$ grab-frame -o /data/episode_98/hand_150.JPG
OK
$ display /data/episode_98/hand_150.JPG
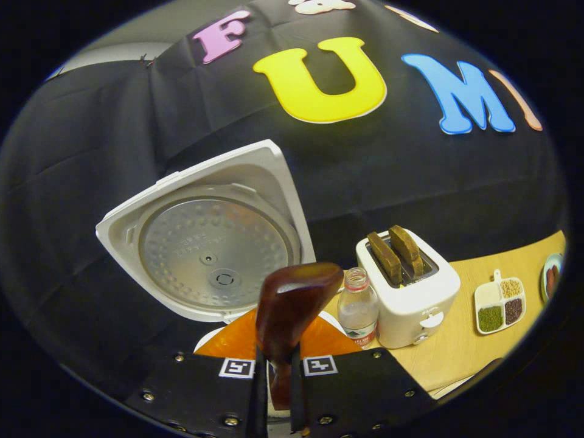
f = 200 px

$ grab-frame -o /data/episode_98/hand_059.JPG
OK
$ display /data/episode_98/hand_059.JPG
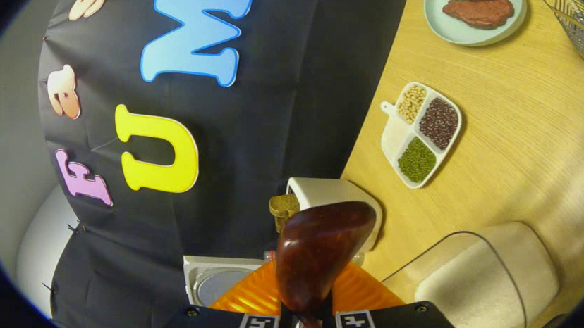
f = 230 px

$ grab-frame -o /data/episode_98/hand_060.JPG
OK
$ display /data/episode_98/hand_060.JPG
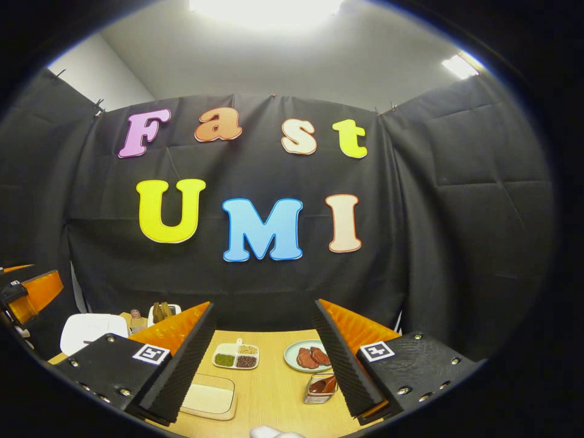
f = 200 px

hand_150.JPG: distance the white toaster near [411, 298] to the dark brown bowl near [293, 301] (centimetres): 21
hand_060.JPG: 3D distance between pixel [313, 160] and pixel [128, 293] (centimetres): 117
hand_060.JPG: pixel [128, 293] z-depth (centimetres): 62
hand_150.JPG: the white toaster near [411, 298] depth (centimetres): 19
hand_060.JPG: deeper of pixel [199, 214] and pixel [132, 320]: pixel [199, 214]
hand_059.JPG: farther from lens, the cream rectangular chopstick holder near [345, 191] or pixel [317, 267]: cream rectangular chopstick holder near [345, 191]
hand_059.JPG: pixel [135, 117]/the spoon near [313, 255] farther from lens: pixel [135, 117]
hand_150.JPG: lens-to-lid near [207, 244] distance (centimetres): 18
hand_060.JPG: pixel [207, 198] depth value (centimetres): 78
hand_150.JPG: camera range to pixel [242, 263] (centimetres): 20
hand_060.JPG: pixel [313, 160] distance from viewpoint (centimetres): 93
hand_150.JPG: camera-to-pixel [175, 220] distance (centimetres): 16
